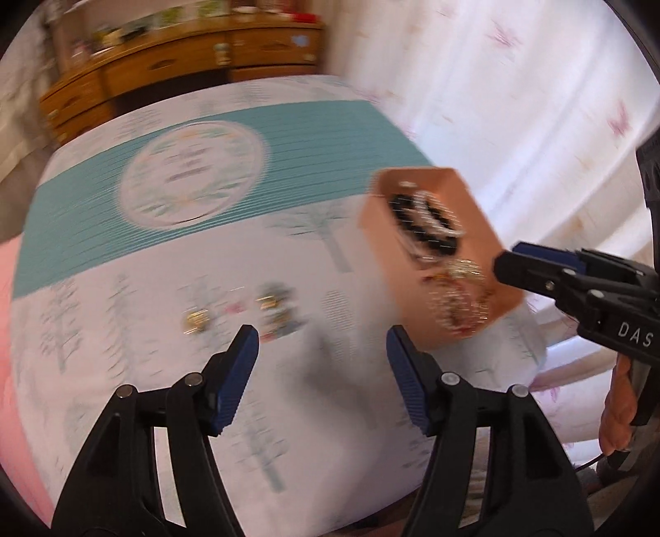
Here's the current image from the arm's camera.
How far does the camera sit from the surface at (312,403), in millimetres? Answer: 171 mm
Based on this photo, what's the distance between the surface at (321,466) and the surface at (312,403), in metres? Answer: 0.055 m
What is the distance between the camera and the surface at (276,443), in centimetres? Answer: 15.1 cm
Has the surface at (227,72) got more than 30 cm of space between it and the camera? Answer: yes
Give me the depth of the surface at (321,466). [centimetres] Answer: 14.6 cm
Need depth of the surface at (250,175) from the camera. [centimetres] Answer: 27.2 cm
